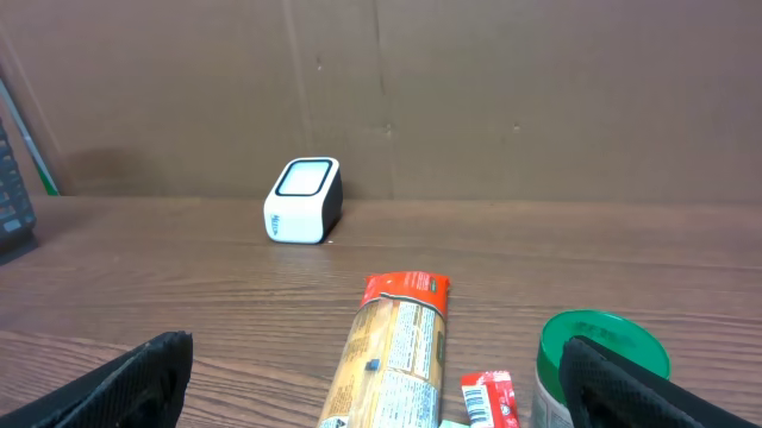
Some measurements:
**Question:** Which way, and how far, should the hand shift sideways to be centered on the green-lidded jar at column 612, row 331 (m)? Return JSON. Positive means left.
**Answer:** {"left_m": -0.140}

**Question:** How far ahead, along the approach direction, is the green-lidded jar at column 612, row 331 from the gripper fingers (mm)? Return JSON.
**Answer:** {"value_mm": 108}

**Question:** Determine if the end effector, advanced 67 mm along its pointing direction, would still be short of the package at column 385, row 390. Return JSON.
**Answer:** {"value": true}

